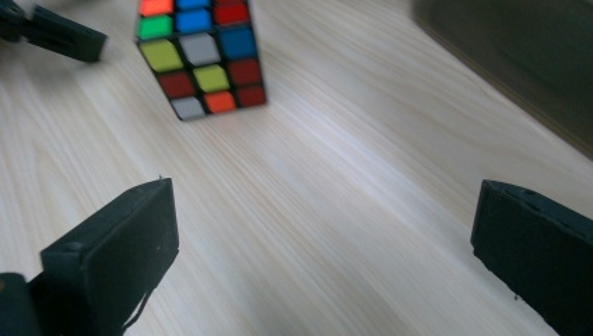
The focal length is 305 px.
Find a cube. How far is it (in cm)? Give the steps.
Position in the image: (199, 58)
Edge pixels: (148, 63), (255, 43)
Apparent size = √((255 − 148)² + (63 − 43)²) = 109 px
Real size ≈ 5.3 cm
Distance = focal length × real size ÷ apparent size = 305 × 5.3 ÷ 109 = 14.8 cm
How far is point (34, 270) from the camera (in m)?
0.141
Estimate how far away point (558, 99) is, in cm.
18.1
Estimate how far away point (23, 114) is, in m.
0.196
